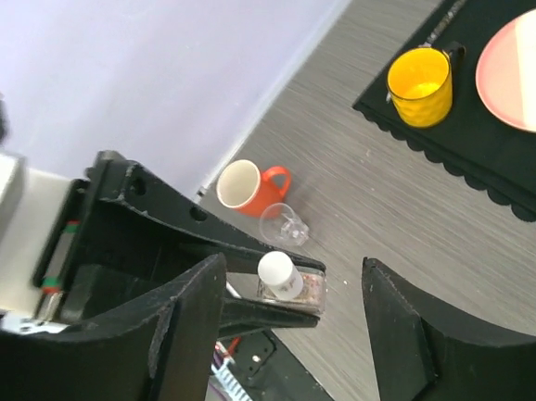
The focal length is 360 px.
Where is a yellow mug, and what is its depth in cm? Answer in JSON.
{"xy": [420, 85], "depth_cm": 57.4}
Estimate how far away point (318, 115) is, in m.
0.681
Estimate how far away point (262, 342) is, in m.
0.593
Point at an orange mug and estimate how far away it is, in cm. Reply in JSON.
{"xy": [246, 186], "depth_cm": 61.6}
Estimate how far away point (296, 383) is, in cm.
55.5
